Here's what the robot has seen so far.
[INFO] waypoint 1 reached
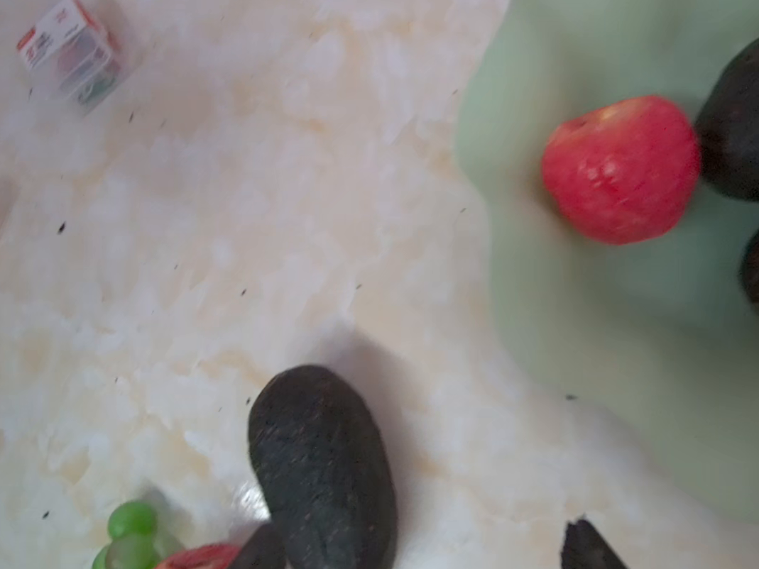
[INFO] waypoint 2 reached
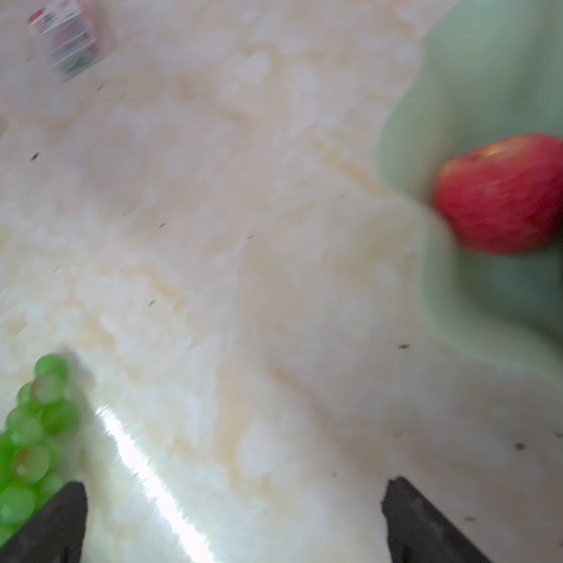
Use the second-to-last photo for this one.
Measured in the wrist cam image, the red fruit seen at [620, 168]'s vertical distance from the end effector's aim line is 4 centimetres up.
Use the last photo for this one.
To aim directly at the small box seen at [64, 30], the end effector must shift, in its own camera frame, up.
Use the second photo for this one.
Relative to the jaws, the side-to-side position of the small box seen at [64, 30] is 14 centimetres left.
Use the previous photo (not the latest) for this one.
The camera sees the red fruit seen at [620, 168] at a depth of 17 centimetres.
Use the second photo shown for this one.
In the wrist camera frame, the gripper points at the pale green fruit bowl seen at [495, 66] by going up.
